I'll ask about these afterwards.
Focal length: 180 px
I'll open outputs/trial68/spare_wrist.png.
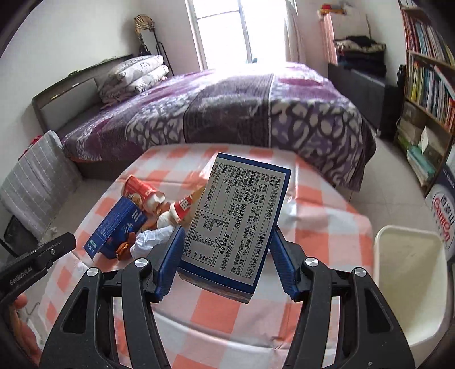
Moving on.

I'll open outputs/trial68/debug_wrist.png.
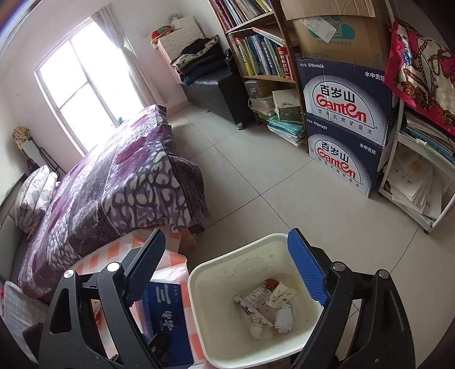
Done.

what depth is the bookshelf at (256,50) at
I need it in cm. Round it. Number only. 71
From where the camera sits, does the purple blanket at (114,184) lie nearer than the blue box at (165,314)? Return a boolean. False
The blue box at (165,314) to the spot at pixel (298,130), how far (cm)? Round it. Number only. 80
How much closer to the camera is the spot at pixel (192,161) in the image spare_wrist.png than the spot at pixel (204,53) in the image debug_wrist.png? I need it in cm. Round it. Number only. 87
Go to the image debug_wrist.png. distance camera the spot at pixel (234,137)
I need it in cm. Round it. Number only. 115
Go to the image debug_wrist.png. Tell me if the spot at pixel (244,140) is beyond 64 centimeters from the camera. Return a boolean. True
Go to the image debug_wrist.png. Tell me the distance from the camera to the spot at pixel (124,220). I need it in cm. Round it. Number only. 49
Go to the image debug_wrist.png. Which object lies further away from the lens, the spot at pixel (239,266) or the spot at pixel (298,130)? spot at pixel (298,130)
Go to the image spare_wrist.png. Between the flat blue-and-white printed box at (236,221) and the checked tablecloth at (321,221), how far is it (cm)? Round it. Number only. 20
